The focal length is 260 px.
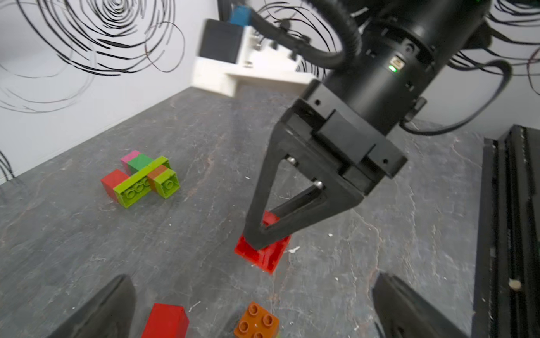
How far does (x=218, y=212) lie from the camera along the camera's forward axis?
40.2 centimetres

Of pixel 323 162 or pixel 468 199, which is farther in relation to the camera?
pixel 468 199

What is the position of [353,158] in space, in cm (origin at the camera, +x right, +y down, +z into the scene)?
(4.3, -0.6, 13.9)

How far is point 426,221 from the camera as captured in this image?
0.383 metres

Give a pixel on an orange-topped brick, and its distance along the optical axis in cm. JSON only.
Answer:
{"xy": [256, 328], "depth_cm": 25.1}

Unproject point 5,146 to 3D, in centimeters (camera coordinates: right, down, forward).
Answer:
(-49.5, -3.9, 45.2)

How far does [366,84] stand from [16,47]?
59.2 cm

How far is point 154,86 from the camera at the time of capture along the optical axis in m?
0.659

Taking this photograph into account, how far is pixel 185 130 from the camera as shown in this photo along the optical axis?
575 mm

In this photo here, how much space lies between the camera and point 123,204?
1.334 ft

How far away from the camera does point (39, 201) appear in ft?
1.392

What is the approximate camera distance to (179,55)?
27.36 inches

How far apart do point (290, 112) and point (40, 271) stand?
15.44 inches

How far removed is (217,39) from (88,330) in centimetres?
16.0

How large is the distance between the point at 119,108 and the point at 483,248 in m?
0.719

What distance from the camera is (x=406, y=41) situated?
152 millimetres

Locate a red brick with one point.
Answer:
(263,253)

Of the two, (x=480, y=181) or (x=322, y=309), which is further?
(x=480, y=181)

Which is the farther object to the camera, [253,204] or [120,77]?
[120,77]
